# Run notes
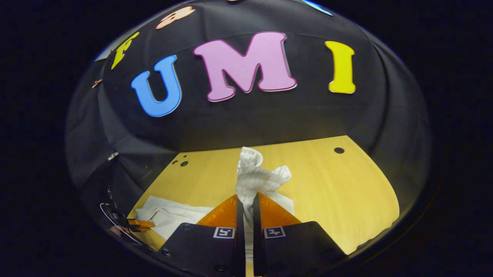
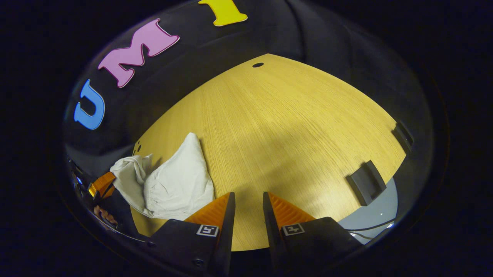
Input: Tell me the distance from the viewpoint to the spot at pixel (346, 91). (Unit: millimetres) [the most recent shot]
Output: about 227 millimetres
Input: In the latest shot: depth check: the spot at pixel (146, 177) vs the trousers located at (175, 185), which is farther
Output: the spot at pixel (146, 177)
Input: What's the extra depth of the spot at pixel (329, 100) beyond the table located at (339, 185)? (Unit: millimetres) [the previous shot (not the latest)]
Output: about 138 millimetres
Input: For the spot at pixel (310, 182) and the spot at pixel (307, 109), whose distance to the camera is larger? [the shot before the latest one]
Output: the spot at pixel (307, 109)
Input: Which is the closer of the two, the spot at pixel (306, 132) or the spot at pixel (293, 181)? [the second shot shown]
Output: the spot at pixel (293, 181)
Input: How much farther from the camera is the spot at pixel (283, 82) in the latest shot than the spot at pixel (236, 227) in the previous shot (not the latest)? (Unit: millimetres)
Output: 265 millimetres
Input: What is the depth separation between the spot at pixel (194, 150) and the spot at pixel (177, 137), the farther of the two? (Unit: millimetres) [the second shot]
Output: about 129 millimetres
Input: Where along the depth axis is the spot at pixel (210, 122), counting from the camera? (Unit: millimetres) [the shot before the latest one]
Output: about 591 millimetres
